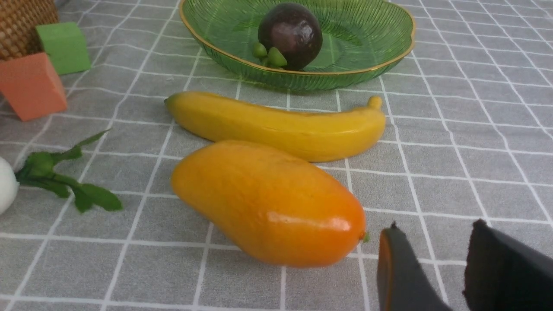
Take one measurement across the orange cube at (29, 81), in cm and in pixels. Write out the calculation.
Real span ≈ 4.8 cm
Endpoints: (23, 56), (39, 117)
Span in the image = √((39 − 23)² + (117 − 56)²) = 63 px
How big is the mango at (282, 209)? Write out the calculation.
Real span ≈ 10.3 cm
Endpoints: (206, 146), (342, 258)
Span in the image = √((342 − 206)² + (258 − 146)²) = 176 px
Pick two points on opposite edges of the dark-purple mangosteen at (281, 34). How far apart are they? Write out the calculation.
Real span ≈ 6.2 cm
Endpoints: (258, 30), (322, 41)
Span in the image = √((322 − 258)² + (41 − 30)²) = 65 px
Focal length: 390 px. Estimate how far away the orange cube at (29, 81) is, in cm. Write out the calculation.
Distance = focal length × real span ÷ span in the image = 390 × 4.8 ÷ 63 = 29.7 cm
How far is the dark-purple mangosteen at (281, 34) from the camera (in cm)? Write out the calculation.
Distance = focal length × real span ÷ span in the image = 390 × 6.2 ÷ 65 = 37.2 cm
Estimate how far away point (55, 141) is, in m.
0.302
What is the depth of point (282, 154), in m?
0.237
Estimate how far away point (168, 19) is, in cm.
46.8
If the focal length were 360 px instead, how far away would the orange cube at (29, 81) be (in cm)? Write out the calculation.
Distance = focal length × real span ÷ span in the image = 360 × 4.8 ÷ 63 = 27.4 cm
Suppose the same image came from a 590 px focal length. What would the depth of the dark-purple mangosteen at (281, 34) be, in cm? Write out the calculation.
Distance = focal length × real span ÷ span in the image = 590 × 6.2 ÷ 65 = 56.3 cm
